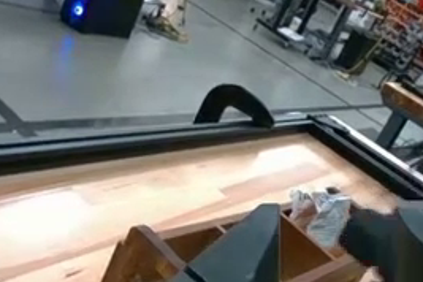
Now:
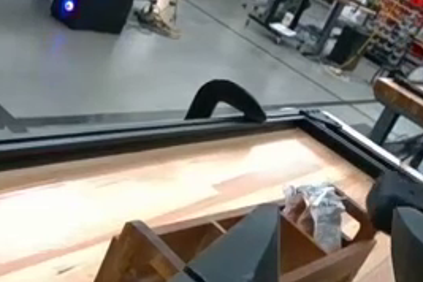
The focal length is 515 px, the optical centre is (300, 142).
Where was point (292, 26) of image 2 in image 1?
[300, 30]
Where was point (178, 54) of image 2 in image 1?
[186, 58]
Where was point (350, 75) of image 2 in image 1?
[358, 79]
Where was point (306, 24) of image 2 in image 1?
[314, 29]
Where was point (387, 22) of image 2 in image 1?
[394, 27]
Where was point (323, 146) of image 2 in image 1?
[331, 151]
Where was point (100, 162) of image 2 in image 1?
[109, 166]
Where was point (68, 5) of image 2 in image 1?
[78, 9]
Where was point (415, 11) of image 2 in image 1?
out of view
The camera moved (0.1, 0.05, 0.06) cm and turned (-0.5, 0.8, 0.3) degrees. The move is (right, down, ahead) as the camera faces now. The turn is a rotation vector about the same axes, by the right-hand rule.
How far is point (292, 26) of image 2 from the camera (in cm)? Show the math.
Same point in image 1: (300, 30)
Lens distortion: small
Without the rotation = (300, 30) rotated by (0.5, -0.8, -0.3) degrees = (292, 25)
Shift in y = 25 - 26 = -1 px, too small to triangulate
Estimated depth ≈ 462.3 cm
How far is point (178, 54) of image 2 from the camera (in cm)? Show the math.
Same point in image 1: (186, 58)
Lens distortion: small
Without the rotation = (186, 58) rotated by (0.5, -0.8, -0.3) degrees = (178, 54)
Shift in x = 178 - 178 = 0 px, too small to triangulate
Estimated depth ≈ 345.7 cm
